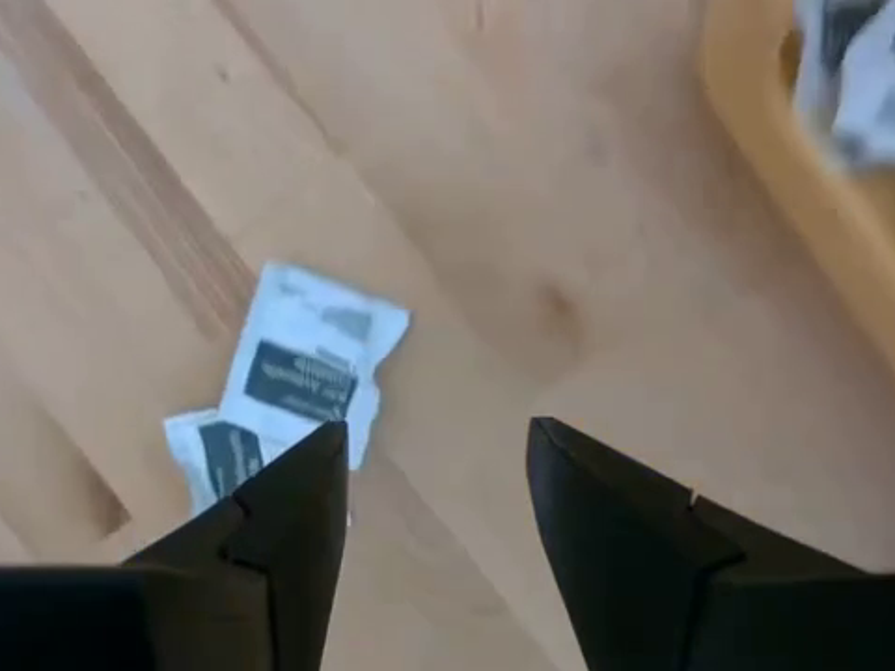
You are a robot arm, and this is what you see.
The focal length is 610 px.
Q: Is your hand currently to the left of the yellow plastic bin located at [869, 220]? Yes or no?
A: yes
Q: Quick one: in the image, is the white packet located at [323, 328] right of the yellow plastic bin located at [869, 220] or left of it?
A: left
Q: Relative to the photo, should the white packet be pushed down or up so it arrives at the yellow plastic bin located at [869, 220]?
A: up
